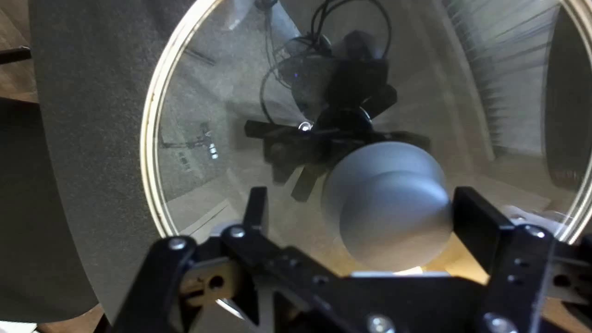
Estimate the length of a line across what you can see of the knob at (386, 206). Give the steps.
Real size ≈ 5.5 cm
Edge pixels: (330, 221), (446, 191)
Size in the image = sqrt((446 - 330)^2 + (221 - 191)^2) = 120 px
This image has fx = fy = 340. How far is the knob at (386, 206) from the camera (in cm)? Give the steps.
Depth = focal length * real size / size in the image = 340 * 5.5 / 120 = 15.6 cm
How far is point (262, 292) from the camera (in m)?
0.095
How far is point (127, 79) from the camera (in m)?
0.192
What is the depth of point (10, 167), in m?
0.529
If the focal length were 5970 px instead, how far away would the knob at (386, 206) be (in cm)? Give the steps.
Depth = focal length * real size / size in the image = 5970 * 5.5 / 120 = 273.6 cm
